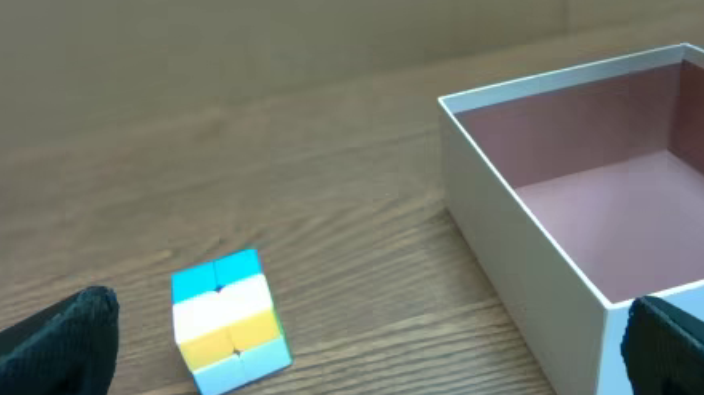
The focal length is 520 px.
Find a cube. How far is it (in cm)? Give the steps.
Pixel: (229, 333)
Edge pixels: (205, 263), (245, 383)
Apparent size = √((245 − 205)² + (383 − 263)²) = 126 px
Real size ≈ 6.7 cm
Depth = focal length × real size ÷ apparent size = 520 × 6.7 ÷ 126 = 27.7 cm
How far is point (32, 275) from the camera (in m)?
0.385
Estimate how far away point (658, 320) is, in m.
0.085
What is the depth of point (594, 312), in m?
0.198
